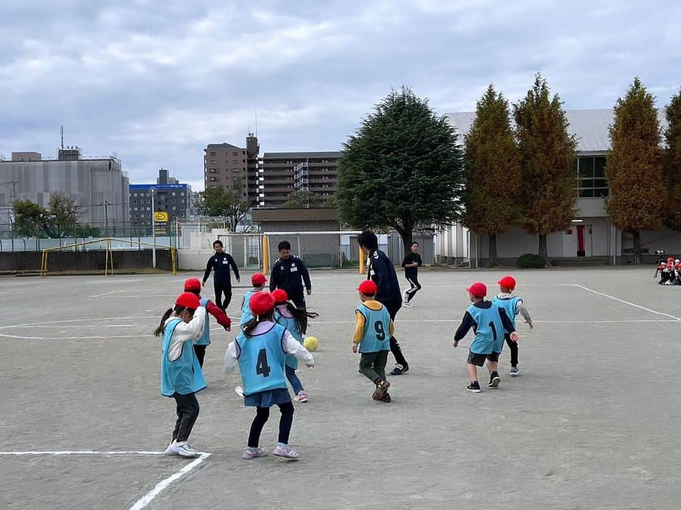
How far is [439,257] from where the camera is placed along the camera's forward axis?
213 feet

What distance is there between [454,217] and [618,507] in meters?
43.9

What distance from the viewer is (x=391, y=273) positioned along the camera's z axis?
10.7 m

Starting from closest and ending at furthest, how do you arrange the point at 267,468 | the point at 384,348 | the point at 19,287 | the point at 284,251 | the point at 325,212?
the point at 267,468
the point at 384,348
the point at 284,251
the point at 19,287
the point at 325,212

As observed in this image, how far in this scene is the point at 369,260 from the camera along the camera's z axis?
1084 cm

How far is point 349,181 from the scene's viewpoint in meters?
49.1

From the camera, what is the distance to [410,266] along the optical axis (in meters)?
22.7

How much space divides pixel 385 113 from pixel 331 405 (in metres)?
42.3

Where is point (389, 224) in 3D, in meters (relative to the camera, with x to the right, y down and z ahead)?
(3.18, -1.94, 49.59)

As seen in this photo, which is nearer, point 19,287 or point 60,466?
point 60,466

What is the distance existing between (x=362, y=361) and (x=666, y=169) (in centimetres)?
4593

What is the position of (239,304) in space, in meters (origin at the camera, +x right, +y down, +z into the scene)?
(-3.09, 1.52, 23.61)

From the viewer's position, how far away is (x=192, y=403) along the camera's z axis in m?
6.83

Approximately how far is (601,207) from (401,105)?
15274 mm

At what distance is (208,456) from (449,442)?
7.05ft

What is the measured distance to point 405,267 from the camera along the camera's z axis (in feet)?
74.3

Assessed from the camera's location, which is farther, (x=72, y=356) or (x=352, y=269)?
(x=352, y=269)

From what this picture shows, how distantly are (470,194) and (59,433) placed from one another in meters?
43.0

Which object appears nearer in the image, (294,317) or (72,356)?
(294,317)

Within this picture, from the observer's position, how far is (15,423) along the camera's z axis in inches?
323

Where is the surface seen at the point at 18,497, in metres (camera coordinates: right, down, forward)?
(-2.34, 1.76, 5.63)

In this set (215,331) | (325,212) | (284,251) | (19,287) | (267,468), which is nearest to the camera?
(267,468)

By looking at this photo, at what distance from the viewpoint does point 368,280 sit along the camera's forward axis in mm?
10352
